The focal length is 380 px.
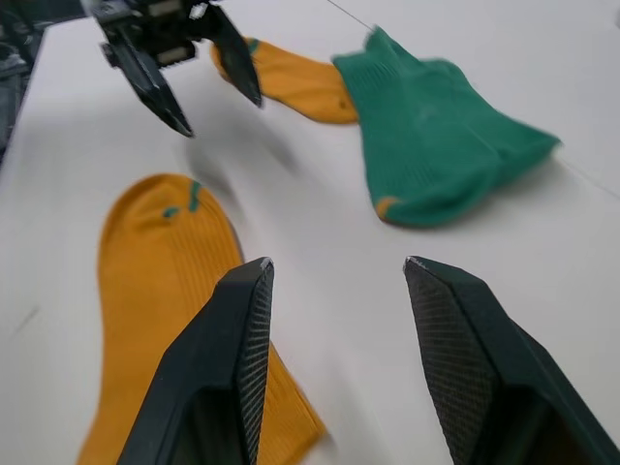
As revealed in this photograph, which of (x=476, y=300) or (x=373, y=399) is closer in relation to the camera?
(x=476, y=300)

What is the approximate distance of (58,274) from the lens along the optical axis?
0.745 ft

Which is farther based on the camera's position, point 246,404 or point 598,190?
point 598,190

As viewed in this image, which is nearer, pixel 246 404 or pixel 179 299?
pixel 246 404

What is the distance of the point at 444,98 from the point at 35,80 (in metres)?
0.447

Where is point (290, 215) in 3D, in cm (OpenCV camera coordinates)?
(-1.2, -1.0, 23.8)

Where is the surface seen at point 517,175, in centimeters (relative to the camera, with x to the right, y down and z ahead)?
(12.1, -3.3, 21.9)

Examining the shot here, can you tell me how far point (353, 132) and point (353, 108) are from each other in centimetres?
2.8

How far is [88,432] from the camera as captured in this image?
0.534ft

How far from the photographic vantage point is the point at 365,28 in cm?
41.7

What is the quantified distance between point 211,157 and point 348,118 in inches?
4.38

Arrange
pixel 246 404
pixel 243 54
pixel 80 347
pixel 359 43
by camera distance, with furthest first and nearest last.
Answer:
1. pixel 359 43
2. pixel 243 54
3. pixel 80 347
4. pixel 246 404

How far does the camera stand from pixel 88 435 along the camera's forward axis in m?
0.160

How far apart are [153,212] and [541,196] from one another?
238 millimetres

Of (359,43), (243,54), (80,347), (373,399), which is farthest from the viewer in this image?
(359,43)

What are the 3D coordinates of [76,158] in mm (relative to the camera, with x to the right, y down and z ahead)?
(-193, -61, 311)

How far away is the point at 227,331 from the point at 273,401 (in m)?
0.105

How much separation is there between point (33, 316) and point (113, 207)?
0.258 ft

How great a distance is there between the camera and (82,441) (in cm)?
16.1

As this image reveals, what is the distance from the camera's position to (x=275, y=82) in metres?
0.354

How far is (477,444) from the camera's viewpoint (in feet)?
0.208

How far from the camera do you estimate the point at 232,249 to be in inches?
8.49

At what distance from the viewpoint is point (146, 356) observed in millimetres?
179
